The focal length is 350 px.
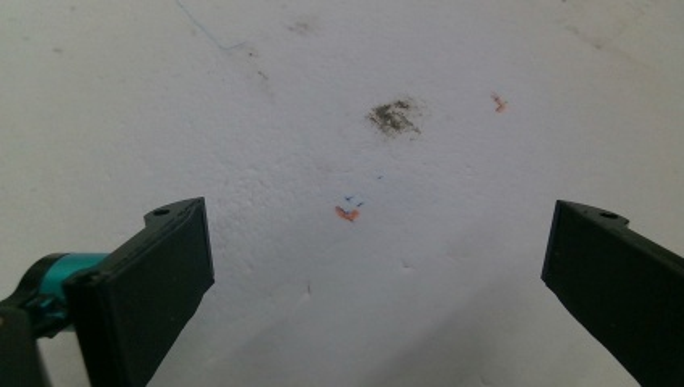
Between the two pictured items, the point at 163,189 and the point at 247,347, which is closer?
the point at 247,347

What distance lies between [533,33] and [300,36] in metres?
0.14

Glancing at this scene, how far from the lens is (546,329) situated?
0.386ft

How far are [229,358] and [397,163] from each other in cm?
9.4

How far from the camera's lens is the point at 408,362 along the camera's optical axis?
108mm

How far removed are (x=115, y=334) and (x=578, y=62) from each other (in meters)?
0.24

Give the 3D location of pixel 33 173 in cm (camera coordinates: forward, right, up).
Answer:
(12.5, -11.1, 0.7)

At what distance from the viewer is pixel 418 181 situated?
14.3 cm

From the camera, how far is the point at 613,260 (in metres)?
0.07

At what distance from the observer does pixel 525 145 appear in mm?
159

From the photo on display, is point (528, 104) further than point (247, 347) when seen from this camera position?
Yes

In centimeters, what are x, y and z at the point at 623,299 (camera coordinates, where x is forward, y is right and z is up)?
(7.1, 5.8, -2.2)

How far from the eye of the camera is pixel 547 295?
124mm

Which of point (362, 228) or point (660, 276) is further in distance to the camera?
point (362, 228)

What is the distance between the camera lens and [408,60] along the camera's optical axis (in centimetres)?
17.9

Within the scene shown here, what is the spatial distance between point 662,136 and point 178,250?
0.728ft

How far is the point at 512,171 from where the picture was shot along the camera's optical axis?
0.15 metres

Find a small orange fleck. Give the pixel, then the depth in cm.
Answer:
(347, 213), 13.2 cm
